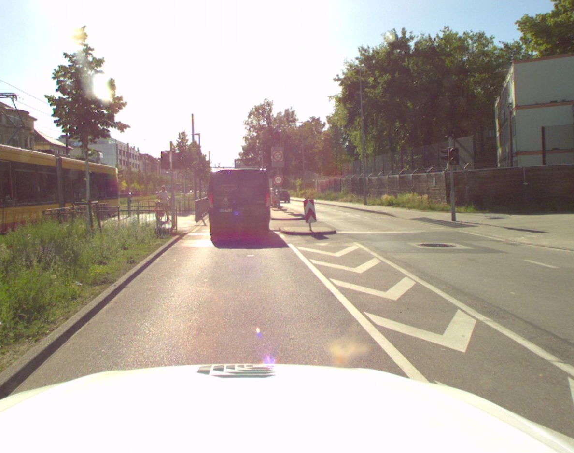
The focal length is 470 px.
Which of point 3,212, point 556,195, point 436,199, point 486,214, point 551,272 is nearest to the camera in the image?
point 551,272

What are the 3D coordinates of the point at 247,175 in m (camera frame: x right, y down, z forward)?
(-1.32, -1.58, 14.60)

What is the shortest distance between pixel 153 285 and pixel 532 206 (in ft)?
68.0

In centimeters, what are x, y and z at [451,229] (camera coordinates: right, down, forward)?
(563, 4, 1734)

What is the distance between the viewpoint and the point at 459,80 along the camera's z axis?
43434mm

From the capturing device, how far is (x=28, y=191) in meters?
16.4

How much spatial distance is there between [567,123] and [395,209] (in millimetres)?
11543

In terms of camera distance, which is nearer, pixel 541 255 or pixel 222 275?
pixel 222 275

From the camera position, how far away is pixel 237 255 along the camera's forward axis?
10.6m

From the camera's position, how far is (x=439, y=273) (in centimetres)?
857

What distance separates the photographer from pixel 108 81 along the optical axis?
13.1 m

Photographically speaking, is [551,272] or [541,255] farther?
[541,255]

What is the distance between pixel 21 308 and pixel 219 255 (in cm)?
565

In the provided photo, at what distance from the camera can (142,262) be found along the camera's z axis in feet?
29.4

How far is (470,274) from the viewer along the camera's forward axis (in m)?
8.55

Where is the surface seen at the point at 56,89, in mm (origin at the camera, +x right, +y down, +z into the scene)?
(-6667, -3899, 12521)

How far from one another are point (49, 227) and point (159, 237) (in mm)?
3312

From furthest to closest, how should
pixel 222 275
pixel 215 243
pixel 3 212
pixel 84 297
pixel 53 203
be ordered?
pixel 53 203, pixel 3 212, pixel 215 243, pixel 222 275, pixel 84 297

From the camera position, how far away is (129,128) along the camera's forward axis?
13892mm

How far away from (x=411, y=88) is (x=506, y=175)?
2010cm

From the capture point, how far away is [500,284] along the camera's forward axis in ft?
25.3

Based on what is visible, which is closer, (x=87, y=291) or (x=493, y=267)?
(x=87, y=291)

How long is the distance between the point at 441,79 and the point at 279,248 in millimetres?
36053
